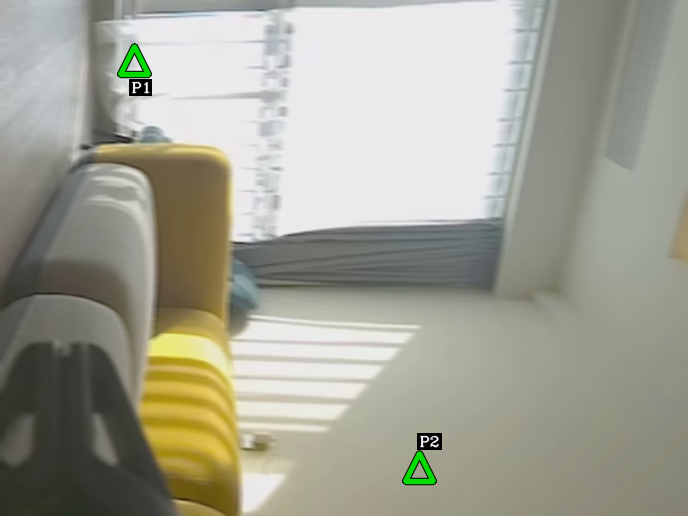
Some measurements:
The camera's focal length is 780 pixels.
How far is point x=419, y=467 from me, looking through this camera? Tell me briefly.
Estimated at 2.98 meters.
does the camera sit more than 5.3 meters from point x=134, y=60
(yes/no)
no
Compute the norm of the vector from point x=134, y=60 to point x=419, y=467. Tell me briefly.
I'd say 2.27 meters.
